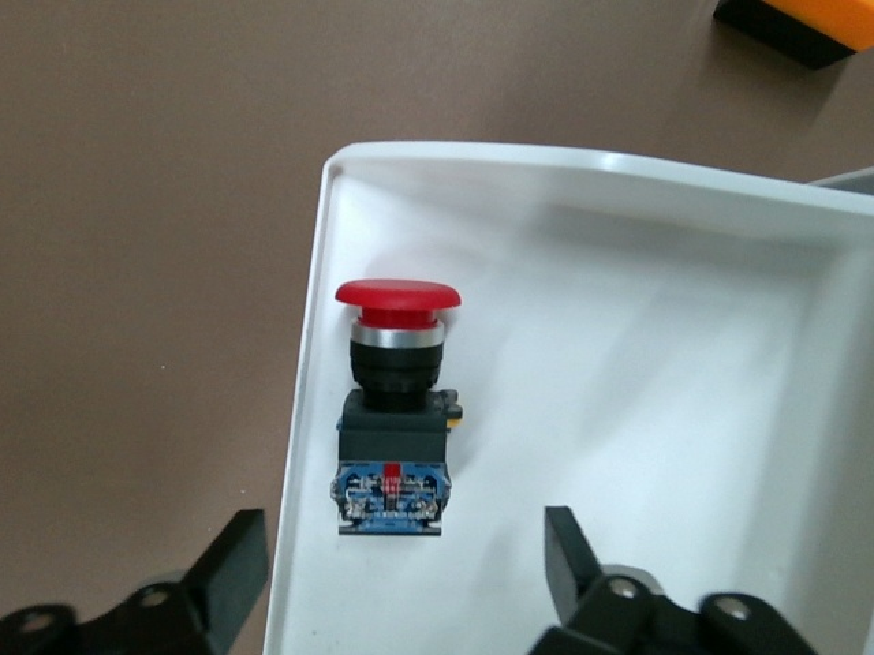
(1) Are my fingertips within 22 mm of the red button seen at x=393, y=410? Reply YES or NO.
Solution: NO
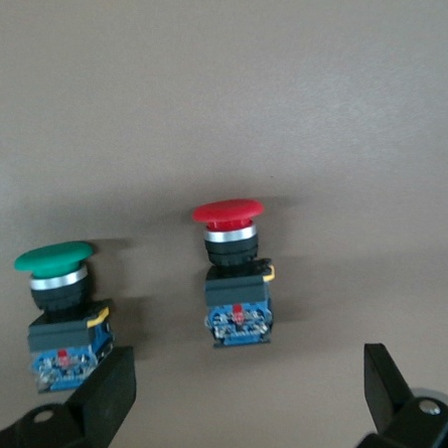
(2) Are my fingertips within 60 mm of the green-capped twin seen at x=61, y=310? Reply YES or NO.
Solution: NO
